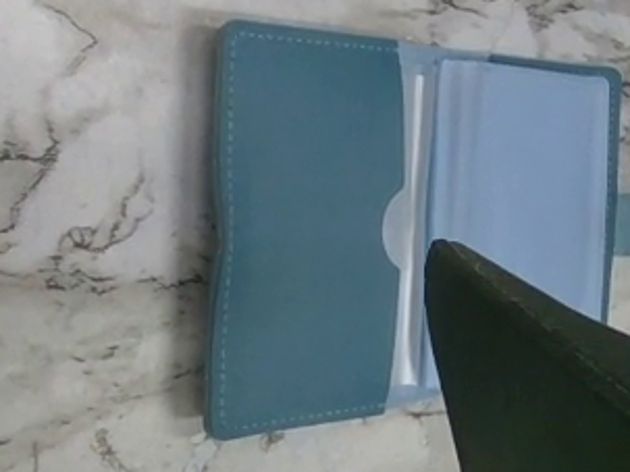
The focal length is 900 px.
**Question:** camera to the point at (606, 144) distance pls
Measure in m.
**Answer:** ~0.306 meters.

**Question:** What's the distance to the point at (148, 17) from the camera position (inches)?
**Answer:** ~8.5 inches.

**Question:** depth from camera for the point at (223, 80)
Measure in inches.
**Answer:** ~8.6 inches.

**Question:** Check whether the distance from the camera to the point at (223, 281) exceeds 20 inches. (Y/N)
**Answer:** N.

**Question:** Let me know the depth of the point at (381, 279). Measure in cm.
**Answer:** ~25.4 centimeters.

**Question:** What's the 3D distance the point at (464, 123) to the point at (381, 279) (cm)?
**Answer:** ~5.4 centimeters.

